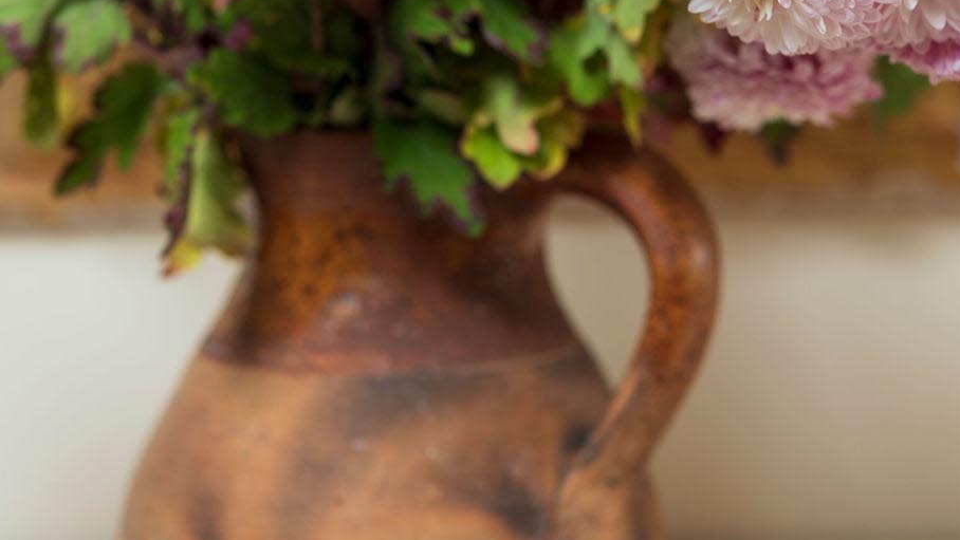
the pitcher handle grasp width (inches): 0.9
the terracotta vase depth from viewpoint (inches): 33.8
